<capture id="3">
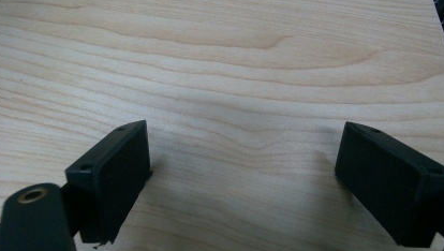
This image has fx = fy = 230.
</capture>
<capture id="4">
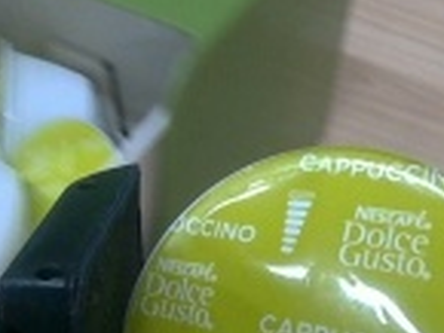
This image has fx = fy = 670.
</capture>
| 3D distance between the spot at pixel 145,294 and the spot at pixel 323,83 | 20 centimeters |
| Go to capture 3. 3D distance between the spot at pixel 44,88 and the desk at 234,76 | 10 centimeters |
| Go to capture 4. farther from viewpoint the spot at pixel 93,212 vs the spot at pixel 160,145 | the spot at pixel 160,145 |
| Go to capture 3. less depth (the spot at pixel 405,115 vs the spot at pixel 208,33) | the spot at pixel 405,115 |
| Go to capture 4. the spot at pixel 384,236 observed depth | 7 centimeters |
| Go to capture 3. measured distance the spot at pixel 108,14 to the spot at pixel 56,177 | 11 centimeters |
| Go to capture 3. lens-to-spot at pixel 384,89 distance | 12 centimeters |
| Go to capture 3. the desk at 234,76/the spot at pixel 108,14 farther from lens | the spot at pixel 108,14 |
